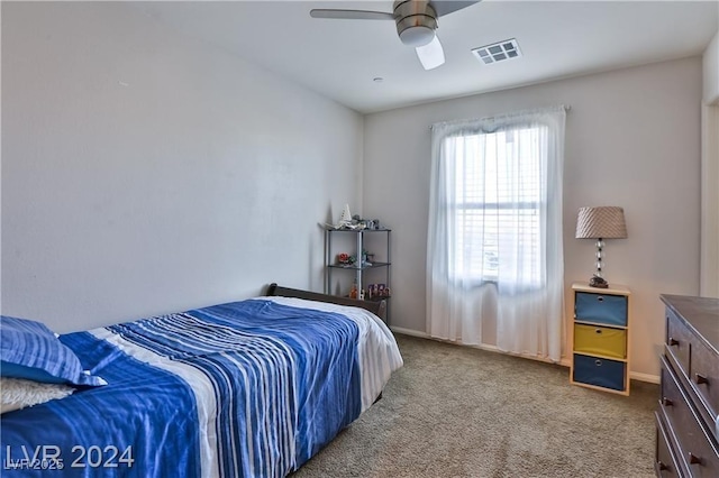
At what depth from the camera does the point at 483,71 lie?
299cm

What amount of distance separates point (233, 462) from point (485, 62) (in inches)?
122

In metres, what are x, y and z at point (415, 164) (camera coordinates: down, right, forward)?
(-0.84, 0.62, 3.95)

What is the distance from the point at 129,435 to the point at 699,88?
159 inches

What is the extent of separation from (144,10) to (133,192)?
113 cm

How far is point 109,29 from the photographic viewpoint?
2076mm

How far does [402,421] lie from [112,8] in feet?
10.1

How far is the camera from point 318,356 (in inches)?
74.2

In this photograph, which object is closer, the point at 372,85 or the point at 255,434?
the point at 255,434

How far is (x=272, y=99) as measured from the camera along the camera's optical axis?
10.1ft

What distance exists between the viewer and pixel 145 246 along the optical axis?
7.38ft

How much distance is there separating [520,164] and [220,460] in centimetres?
319

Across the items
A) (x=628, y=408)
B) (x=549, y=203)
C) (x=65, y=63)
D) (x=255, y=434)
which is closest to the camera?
(x=255, y=434)

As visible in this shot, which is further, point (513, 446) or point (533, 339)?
point (533, 339)

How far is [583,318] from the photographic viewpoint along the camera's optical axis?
2.77 metres

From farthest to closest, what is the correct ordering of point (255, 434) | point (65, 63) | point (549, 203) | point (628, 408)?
point (549, 203) > point (628, 408) > point (65, 63) > point (255, 434)

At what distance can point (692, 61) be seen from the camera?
8.76 feet

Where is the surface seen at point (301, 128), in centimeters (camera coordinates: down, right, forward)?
(-107, -56, 340)

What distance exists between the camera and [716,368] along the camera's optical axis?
99cm

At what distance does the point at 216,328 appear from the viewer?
2.07 meters

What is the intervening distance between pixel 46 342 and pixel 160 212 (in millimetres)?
1227

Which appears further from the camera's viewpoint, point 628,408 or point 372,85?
point 372,85

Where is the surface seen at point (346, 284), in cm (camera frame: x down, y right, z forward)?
(52, -15, 406)
